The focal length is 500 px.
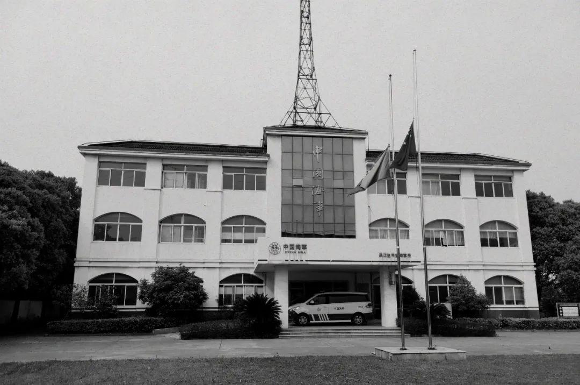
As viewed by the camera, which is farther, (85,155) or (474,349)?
(85,155)

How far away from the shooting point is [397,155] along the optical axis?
47.8 feet

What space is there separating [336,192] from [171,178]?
28.4 ft

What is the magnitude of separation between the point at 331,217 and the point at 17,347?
15076mm

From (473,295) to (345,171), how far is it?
350 inches

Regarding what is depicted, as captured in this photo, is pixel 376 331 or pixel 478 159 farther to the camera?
pixel 478 159

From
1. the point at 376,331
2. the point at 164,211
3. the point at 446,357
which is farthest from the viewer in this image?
the point at 164,211

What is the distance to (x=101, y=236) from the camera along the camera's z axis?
2444 centimetres

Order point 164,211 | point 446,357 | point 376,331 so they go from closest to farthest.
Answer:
point 446,357
point 376,331
point 164,211

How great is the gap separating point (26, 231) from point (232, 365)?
1076 cm

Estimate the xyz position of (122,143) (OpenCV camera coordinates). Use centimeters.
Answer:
(-887, -261, 2628)

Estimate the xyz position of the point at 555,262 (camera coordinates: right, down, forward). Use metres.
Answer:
(14.45, 3.78, 26.97)

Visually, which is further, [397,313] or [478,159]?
[478,159]

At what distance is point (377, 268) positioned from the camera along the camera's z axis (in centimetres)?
2234

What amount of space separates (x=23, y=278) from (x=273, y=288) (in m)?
11.5

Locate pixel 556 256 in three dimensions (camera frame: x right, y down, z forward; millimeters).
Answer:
(14814, 3543, 27594)

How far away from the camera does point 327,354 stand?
13547 millimetres

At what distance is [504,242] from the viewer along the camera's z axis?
88.6ft

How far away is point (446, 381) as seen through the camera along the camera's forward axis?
9172 mm

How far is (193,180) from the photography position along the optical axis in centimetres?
2589

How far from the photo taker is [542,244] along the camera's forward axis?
27906mm

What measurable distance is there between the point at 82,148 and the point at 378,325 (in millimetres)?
16749

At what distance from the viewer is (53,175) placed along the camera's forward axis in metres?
25.3
